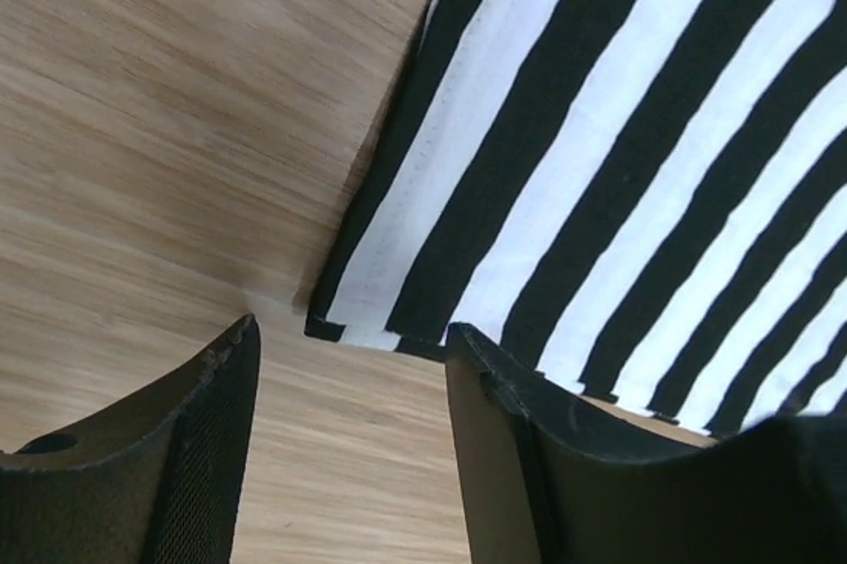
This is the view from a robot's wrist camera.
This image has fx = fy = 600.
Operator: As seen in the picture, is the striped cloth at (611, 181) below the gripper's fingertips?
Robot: no
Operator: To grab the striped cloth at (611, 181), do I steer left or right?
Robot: right
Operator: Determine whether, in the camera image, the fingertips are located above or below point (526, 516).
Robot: above
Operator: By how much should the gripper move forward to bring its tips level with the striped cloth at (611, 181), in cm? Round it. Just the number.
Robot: 4
